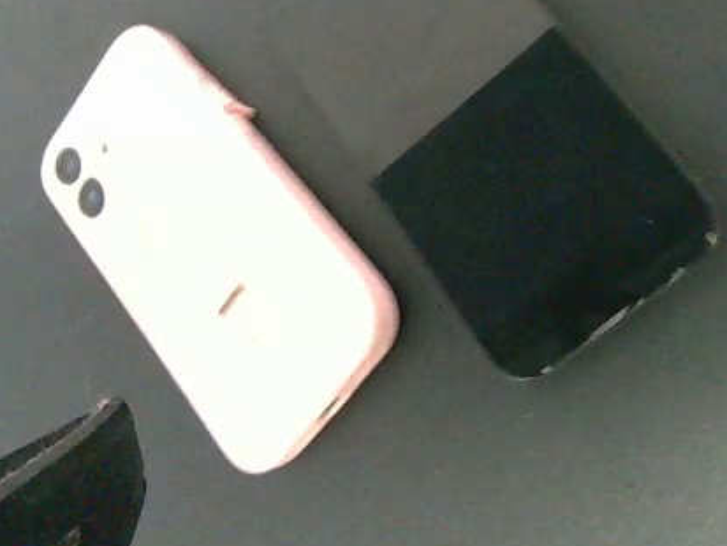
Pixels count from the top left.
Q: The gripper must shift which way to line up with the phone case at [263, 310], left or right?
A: Left.
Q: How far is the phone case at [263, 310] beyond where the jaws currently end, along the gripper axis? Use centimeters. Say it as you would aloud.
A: Eleven centimetres.
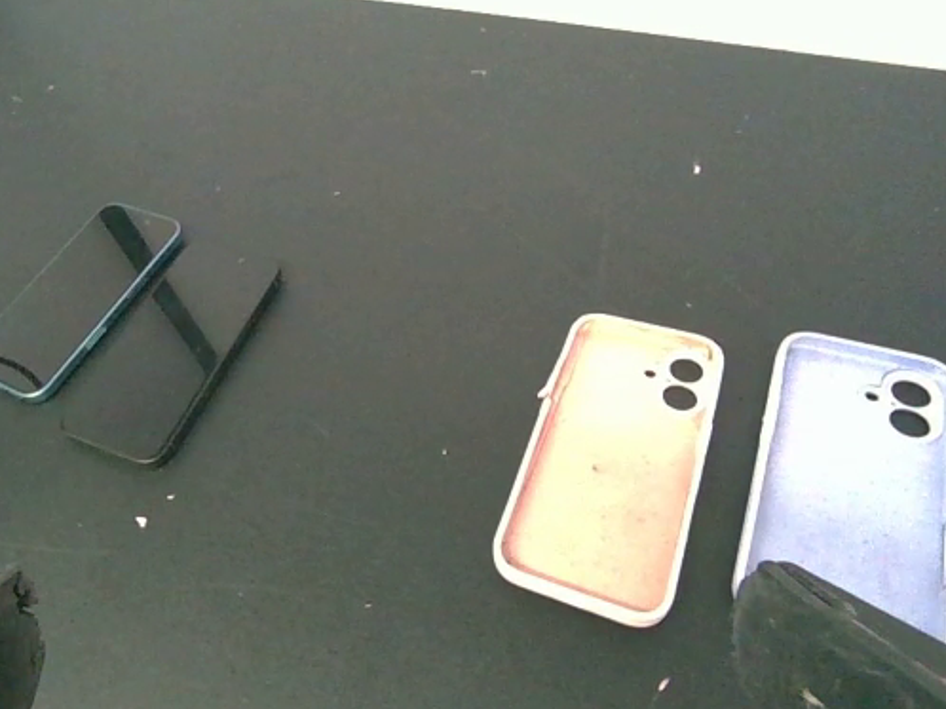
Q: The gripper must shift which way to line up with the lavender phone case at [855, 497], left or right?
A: Right.
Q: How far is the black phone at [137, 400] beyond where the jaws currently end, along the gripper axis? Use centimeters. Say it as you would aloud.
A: Twenty-eight centimetres.
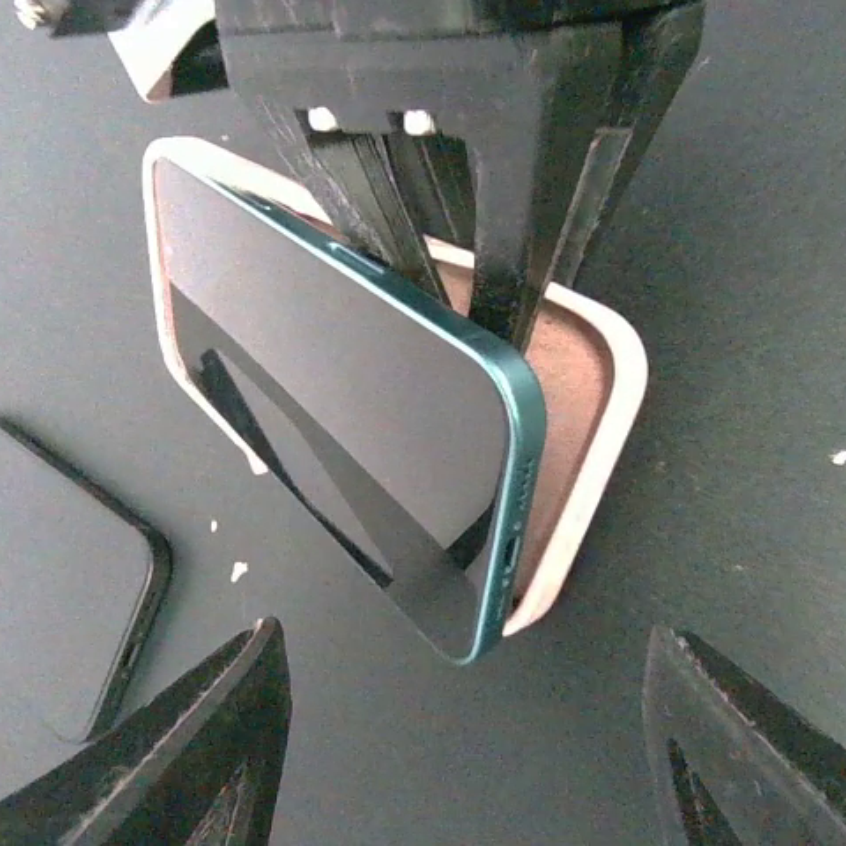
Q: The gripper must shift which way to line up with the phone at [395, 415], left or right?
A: Left.
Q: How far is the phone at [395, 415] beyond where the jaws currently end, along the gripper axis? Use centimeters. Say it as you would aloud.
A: Four centimetres.
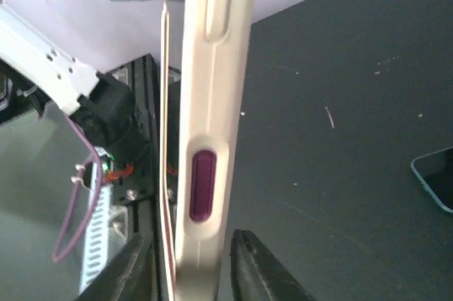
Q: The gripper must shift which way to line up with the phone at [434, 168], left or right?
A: Right.
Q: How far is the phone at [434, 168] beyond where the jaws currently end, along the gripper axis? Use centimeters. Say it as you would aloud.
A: Twenty-three centimetres.
